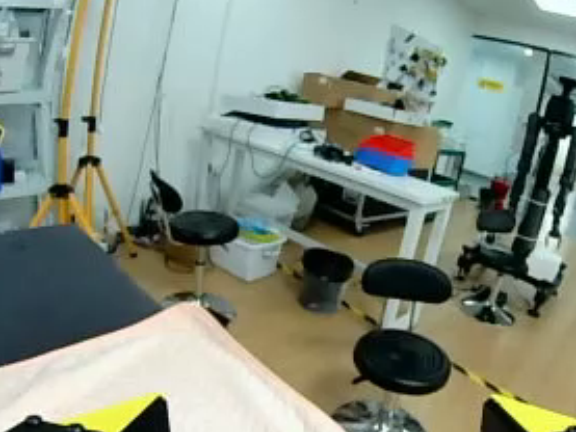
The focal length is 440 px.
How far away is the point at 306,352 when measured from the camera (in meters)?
1.763

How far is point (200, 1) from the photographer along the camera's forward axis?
2.324 metres

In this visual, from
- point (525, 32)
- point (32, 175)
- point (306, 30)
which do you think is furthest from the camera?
point (525, 32)

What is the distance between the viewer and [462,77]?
4722 mm

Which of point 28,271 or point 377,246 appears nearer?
point 28,271

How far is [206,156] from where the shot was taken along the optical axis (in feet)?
8.915

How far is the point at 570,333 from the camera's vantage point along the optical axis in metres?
2.088

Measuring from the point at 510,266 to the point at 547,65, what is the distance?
3.214m

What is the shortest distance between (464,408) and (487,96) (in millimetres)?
4195

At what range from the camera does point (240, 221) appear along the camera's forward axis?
250.9 centimetres

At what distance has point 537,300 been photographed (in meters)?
2.308

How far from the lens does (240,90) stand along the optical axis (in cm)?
274.4

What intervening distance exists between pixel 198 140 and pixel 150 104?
406 millimetres

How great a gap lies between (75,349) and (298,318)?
1.598 meters

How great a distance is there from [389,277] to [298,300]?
0.921 meters

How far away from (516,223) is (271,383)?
252.5 centimetres

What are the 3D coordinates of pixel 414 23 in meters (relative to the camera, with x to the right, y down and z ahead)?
(1.165, -1.870, 3.796)

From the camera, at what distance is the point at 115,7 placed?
199.2 centimetres

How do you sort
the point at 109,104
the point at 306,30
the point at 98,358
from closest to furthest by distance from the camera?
1. the point at 98,358
2. the point at 109,104
3. the point at 306,30

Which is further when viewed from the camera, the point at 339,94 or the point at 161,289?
the point at 339,94

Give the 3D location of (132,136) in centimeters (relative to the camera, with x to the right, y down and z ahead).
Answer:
(-87.6, -45.7, 232.6)

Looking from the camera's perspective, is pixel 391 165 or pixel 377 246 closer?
pixel 391 165

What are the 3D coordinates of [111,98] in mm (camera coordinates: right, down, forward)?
(-954, -641, 2168)
